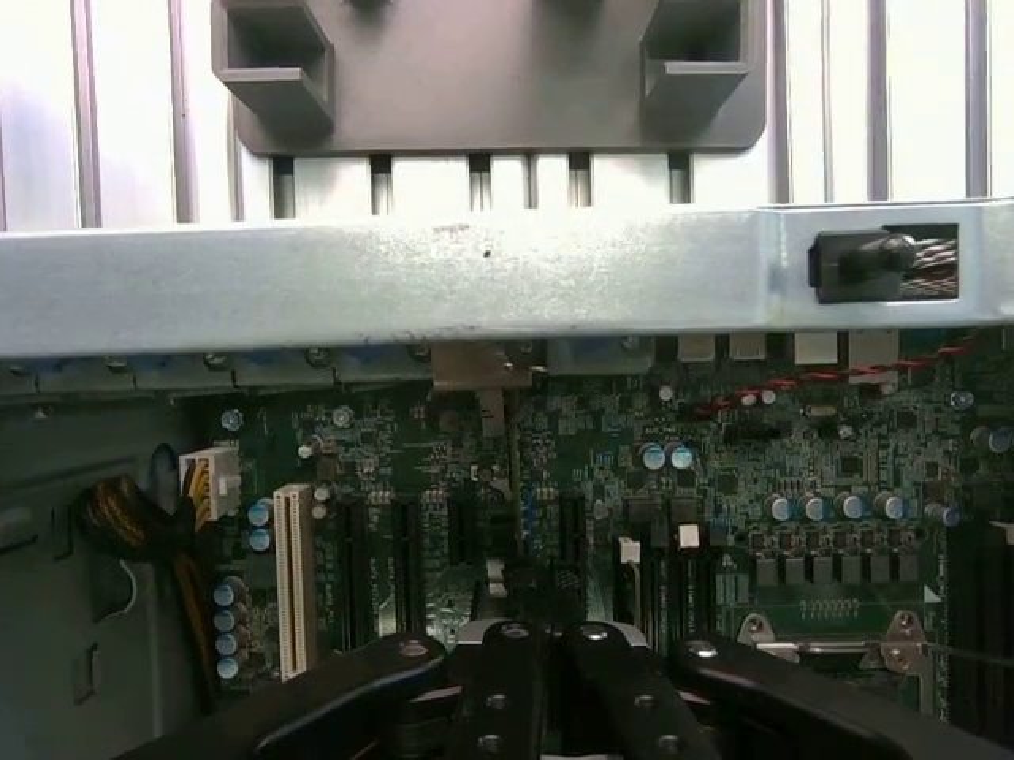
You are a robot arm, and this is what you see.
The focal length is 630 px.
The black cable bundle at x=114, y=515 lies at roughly 16.6 cm from the camera.
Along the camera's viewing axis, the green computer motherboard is 22.1 cm out.
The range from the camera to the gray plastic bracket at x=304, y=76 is 20.7 cm.
